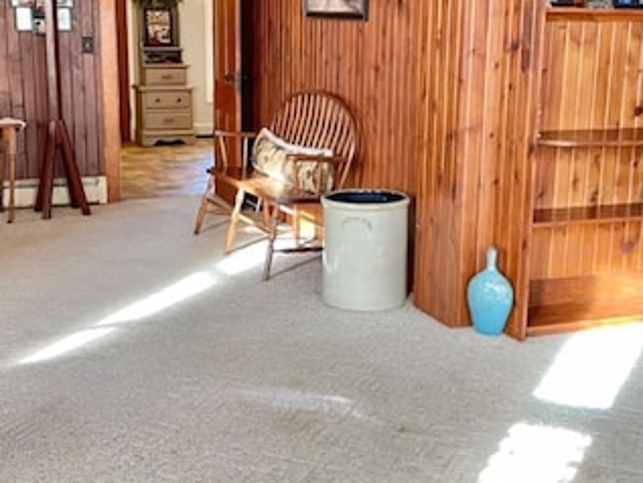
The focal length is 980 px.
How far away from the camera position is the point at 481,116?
4194mm

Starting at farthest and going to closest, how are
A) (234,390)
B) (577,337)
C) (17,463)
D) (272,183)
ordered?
(272,183) → (577,337) → (234,390) → (17,463)

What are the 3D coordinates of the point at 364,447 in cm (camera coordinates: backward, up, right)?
(-312, -65, 13)

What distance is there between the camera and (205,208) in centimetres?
632

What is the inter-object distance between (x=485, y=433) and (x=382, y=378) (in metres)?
0.58

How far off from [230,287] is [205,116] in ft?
20.4

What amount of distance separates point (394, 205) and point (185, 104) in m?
6.30

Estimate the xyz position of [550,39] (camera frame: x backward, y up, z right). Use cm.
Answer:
(-435, 89, 101)

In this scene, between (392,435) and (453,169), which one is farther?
(453,169)

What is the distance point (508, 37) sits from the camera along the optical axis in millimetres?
4073

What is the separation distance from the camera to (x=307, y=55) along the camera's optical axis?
598cm

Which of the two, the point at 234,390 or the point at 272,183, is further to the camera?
the point at 272,183

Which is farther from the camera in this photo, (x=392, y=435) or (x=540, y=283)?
(x=540, y=283)

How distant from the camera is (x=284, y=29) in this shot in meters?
6.27

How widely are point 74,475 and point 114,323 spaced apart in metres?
1.50

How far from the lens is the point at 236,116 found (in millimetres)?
6801

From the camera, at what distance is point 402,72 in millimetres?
4869

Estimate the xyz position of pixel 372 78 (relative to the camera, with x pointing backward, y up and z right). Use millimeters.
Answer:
(-5211, 867, 268)

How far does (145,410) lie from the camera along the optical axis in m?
3.40

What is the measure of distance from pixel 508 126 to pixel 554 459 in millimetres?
1600

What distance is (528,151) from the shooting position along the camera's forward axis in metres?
4.03

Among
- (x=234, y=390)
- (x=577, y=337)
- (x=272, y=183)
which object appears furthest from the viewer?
(x=272, y=183)

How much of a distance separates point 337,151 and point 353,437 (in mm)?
2548
